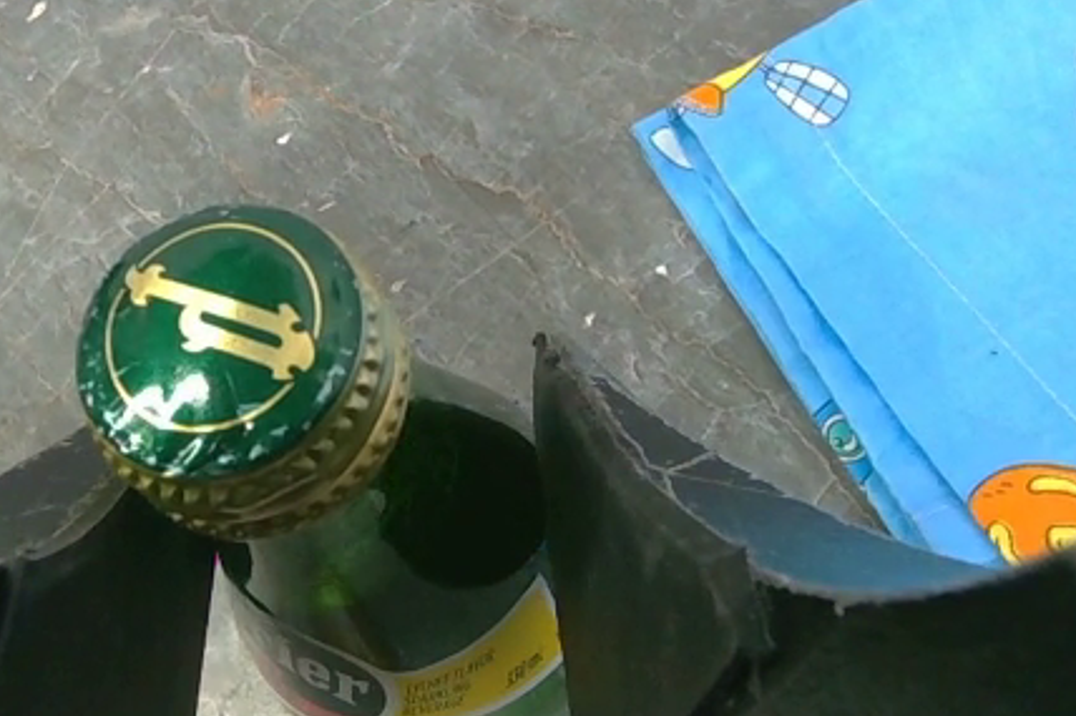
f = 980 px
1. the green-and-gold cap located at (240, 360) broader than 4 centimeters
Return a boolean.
False
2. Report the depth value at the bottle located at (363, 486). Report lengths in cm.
I'd say 9.7 centimeters.
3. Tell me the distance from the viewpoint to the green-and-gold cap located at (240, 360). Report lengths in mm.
The camera is 89 millimeters from the green-and-gold cap located at (240, 360).
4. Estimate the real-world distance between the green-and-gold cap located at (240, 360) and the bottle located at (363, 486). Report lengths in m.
0.019 meters
